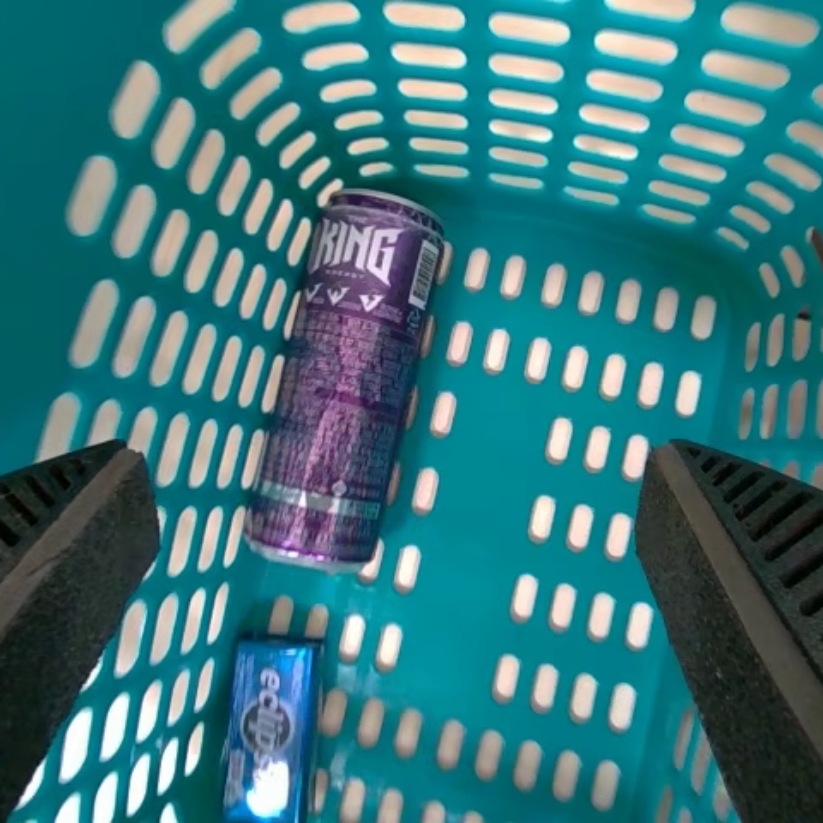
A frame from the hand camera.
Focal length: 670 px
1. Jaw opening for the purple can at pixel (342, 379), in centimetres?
5.4 centimetres.
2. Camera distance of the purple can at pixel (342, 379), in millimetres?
269 millimetres.
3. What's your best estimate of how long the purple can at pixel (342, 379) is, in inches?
6.0 inches.
